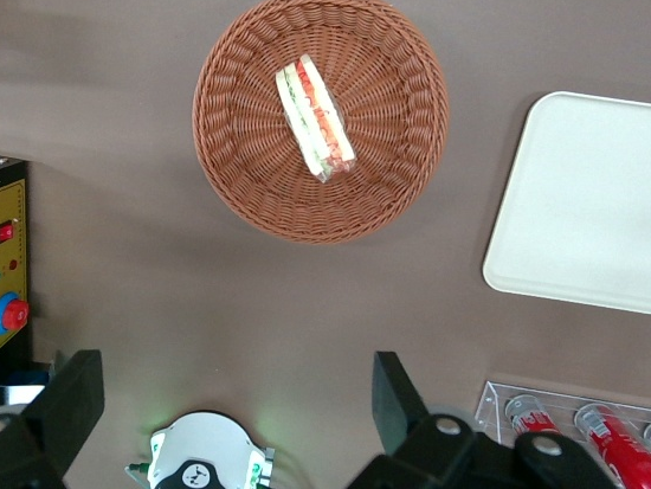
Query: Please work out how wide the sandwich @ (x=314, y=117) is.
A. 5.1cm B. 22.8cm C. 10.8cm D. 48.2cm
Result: A. 5.1cm
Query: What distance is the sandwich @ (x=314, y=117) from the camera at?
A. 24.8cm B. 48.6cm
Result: B. 48.6cm
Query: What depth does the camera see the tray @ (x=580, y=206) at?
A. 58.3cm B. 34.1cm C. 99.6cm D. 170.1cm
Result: A. 58.3cm
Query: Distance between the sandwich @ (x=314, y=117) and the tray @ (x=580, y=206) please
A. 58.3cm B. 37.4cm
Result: B. 37.4cm
